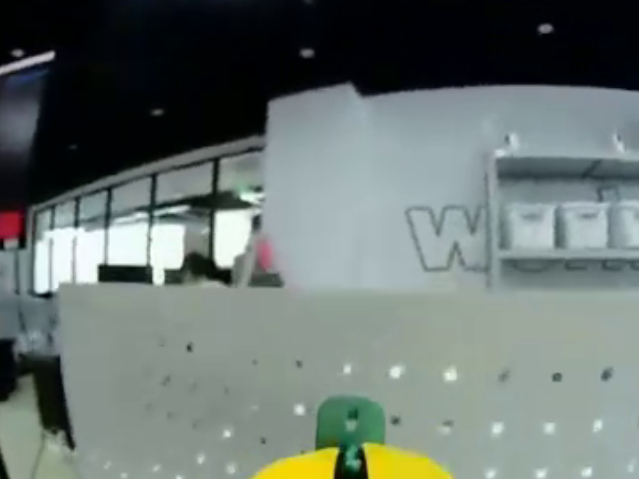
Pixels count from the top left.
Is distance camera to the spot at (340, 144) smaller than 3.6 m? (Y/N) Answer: Y
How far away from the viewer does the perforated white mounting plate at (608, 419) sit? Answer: about 0.12 m
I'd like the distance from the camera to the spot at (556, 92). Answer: about 2.28 m
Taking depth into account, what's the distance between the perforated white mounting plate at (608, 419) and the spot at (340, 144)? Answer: about 2.77 m
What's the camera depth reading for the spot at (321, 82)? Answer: about 2.87 m
